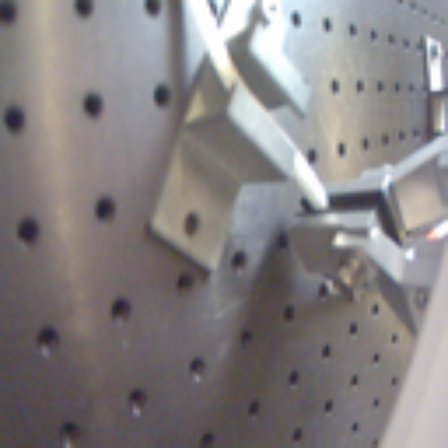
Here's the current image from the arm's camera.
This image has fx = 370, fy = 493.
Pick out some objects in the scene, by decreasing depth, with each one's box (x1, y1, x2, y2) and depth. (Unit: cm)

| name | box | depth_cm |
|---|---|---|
| silver metal bracket | [424, 35, 448, 136] | 24.3 |
| silver metal bracket | [150, 0, 326, 270] | 10.7 |

